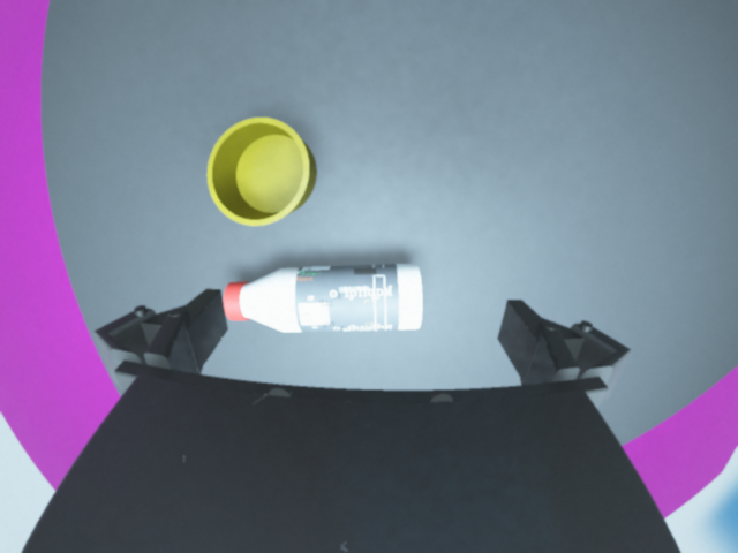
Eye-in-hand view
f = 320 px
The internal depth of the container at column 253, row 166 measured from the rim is 4 cm.
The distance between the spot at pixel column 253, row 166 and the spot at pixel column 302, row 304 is 12 cm.
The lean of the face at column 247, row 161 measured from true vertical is 89°.
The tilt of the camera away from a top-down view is 15°.
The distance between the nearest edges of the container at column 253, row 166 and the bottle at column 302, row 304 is 4 cm.
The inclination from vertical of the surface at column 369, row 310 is 88°.
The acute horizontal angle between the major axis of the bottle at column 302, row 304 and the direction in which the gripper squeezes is 4°.
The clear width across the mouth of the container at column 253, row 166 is 7 cm.
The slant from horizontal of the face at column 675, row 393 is 0°.
